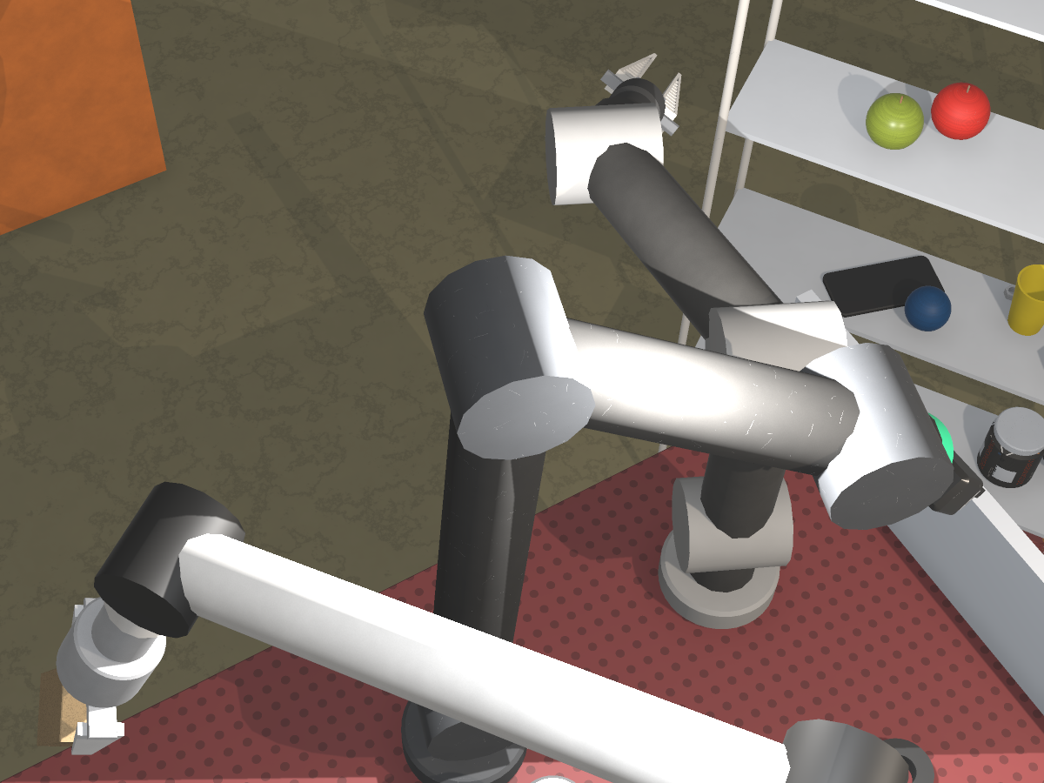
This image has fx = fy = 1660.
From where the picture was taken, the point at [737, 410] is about 3.7 ft away.
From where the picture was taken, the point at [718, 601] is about 5.5 ft away.
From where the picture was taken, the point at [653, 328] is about 10.0 ft away.
